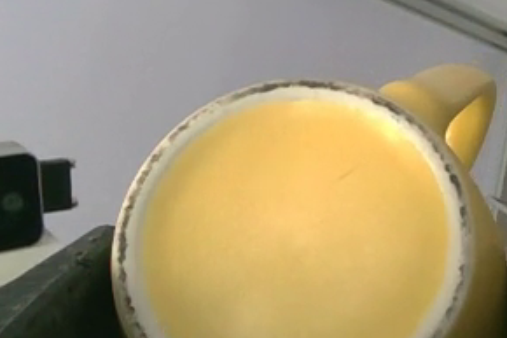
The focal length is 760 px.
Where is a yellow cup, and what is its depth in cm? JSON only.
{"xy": [306, 265], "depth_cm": 11.4}
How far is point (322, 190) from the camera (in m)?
0.118
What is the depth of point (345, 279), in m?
0.113
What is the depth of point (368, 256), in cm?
11.4
